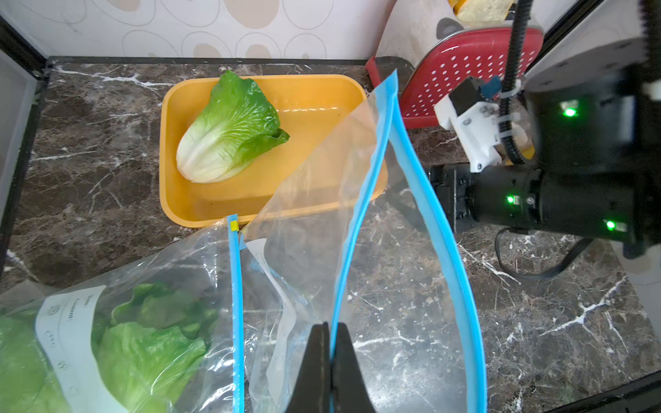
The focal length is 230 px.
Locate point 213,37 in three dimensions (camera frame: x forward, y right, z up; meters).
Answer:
(0.495, -0.245, 0.338)

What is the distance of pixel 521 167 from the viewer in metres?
0.210

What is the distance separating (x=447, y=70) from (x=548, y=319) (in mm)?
468

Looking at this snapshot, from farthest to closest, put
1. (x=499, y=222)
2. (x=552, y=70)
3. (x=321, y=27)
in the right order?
1. (x=321, y=27)
2. (x=499, y=222)
3. (x=552, y=70)

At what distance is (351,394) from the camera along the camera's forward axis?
0.061 m

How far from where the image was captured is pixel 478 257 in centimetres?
45.0

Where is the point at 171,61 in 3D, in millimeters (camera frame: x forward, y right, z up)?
(489, -331, 286)

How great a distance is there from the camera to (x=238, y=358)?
267 mm

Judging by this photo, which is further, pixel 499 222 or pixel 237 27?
pixel 237 27

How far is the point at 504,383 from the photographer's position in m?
0.386

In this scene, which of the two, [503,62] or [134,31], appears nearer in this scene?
[503,62]

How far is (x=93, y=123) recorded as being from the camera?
0.419 meters

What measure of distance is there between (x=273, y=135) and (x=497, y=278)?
19.11 inches

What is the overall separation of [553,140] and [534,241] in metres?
0.442

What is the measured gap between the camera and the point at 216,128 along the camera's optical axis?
348 mm

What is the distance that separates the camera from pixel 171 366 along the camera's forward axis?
0.807 ft

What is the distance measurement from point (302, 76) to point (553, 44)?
700 mm
